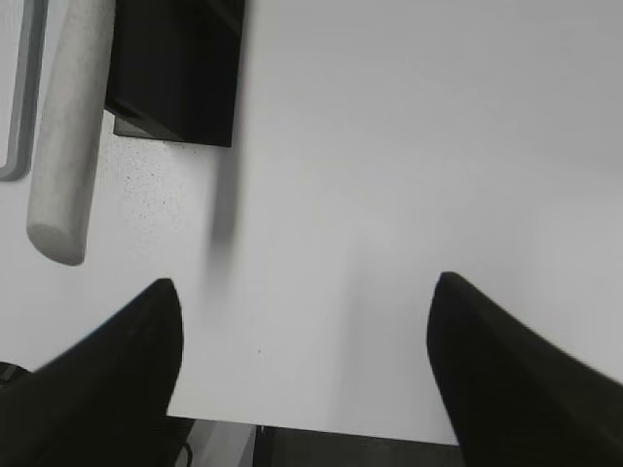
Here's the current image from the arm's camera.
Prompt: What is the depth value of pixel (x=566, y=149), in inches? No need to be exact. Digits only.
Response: 13

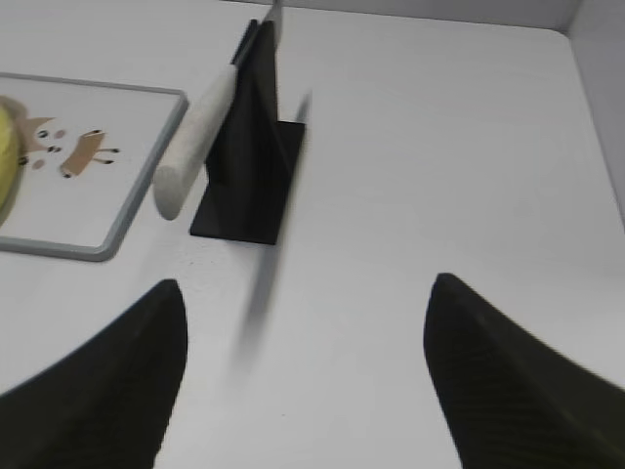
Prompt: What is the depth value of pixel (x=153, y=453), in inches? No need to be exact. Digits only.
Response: 4

